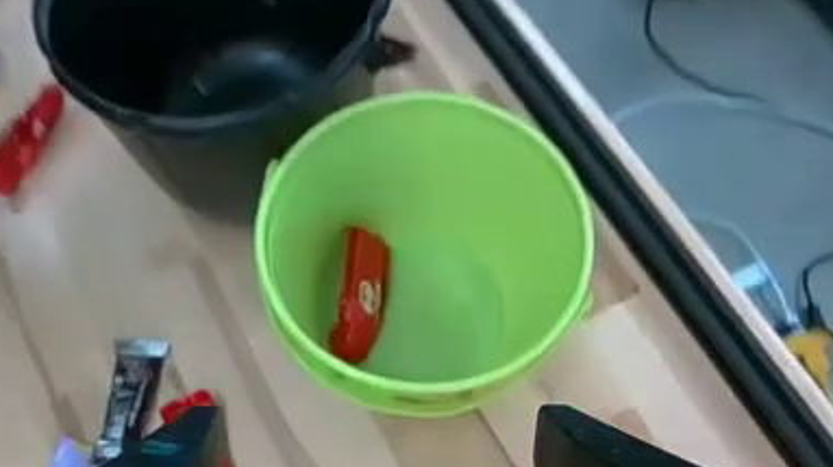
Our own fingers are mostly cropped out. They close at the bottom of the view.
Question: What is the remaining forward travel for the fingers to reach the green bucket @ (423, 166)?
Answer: 28.7 centimetres

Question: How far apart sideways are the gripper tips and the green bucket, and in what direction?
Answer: right: 3.8 centimetres

